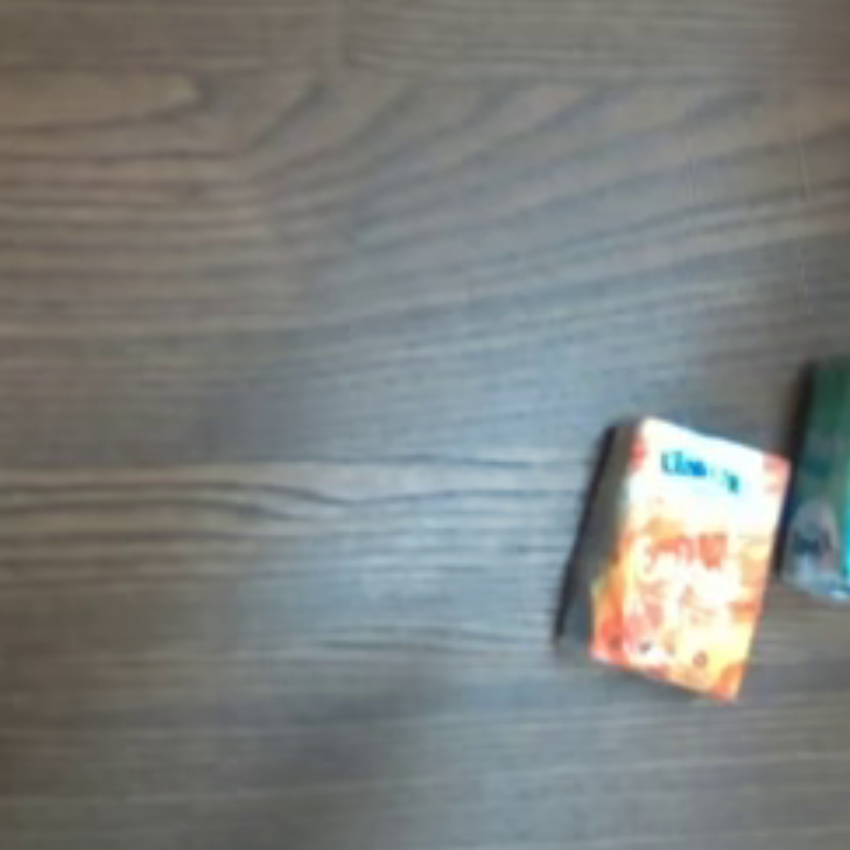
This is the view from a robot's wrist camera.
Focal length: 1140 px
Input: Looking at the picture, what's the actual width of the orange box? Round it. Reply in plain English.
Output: About 6 cm.
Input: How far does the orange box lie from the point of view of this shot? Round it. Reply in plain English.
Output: Roughly 34 cm.
